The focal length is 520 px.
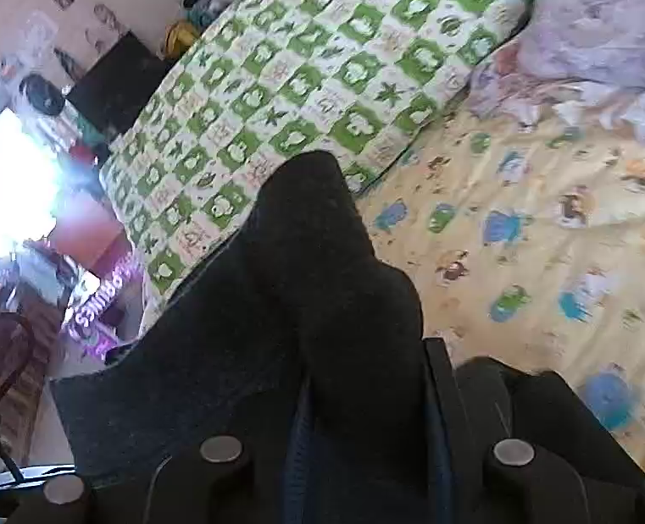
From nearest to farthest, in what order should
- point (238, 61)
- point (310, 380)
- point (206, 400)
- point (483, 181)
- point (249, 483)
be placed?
point (249, 483) < point (310, 380) < point (206, 400) < point (483, 181) < point (238, 61)

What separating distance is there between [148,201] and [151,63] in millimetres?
2440

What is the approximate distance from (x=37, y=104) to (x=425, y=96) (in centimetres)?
293.2

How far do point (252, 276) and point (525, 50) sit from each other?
395mm

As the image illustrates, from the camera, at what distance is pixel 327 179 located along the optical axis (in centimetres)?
11.2

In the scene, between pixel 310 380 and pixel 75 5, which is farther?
pixel 75 5

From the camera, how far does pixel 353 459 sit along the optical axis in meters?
0.106

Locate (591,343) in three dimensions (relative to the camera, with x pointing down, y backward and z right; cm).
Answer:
(4.5, -24.8, 14.0)

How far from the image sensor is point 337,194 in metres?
0.111

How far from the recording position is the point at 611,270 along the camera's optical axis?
26.0 centimetres

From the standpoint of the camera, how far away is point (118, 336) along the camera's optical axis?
2.538m

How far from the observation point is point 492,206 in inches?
14.56

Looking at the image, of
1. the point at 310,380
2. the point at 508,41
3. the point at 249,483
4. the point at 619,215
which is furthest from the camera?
the point at 508,41

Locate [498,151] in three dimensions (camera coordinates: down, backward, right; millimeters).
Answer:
(-89, -399, 142)

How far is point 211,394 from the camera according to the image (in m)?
0.127

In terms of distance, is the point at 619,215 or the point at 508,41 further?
the point at 508,41

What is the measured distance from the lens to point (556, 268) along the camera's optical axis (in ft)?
0.969

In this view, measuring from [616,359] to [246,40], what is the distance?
0.527m

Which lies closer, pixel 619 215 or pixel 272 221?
pixel 272 221

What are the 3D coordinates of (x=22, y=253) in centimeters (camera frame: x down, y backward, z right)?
(-2.4, -416.4, -270.8)

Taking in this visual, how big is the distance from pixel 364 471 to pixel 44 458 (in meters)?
4.173

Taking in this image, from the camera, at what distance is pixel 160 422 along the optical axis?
13.3cm
